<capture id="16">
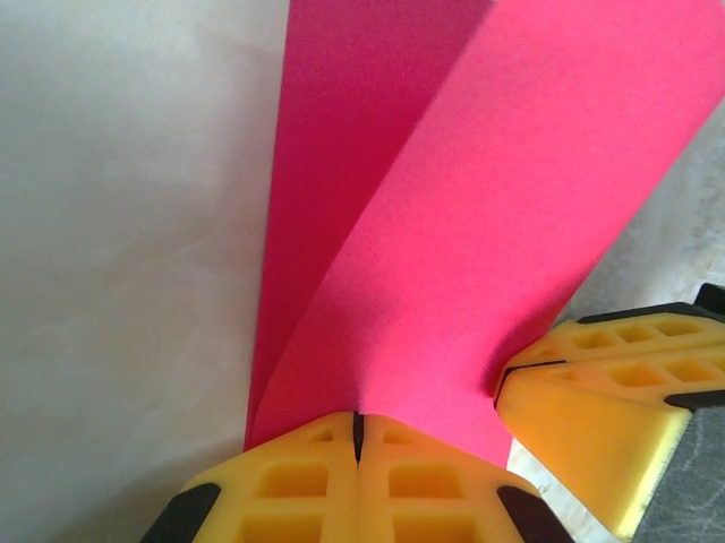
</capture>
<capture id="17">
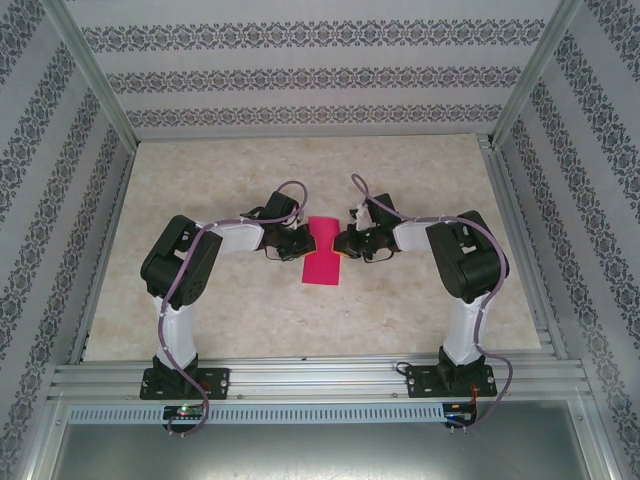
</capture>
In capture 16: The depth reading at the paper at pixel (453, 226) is 0.09 m.
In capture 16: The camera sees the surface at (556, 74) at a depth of 0.09 m.
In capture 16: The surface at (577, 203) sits 0.11 m from the camera.
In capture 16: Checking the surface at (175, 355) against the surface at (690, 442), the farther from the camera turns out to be the surface at (690, 442).
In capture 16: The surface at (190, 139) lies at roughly 0.06 m from the camera.
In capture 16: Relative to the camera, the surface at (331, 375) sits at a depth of 0.09 m.
